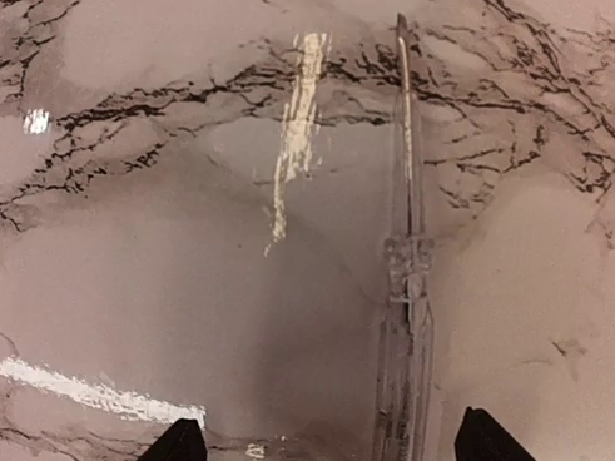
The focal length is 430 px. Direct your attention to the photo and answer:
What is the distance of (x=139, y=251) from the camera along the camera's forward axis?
11.1cm

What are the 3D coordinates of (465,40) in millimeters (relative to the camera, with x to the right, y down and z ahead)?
(44, -53, 106)

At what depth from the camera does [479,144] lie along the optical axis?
10.8cm

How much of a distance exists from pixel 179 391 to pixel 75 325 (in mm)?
36

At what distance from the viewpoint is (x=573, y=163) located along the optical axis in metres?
0.107

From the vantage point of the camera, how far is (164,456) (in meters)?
0.074

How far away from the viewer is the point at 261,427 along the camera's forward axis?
0.112 metres

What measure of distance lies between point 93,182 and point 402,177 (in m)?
0.084

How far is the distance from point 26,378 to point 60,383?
1.4 centimetres

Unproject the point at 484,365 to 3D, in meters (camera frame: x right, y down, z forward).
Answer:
(0.049, 0.038, 0.110)

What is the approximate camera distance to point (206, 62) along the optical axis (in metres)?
0.108

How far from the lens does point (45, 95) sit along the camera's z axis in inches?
4.31

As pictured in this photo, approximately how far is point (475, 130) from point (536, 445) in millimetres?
98

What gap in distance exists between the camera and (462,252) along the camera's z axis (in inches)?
4.29

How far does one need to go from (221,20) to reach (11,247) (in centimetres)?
9.2

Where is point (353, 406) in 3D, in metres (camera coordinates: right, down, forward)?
(0.012, 0.048, 0.111)

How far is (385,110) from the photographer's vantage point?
0.108 meters

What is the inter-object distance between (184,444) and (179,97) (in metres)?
0.086
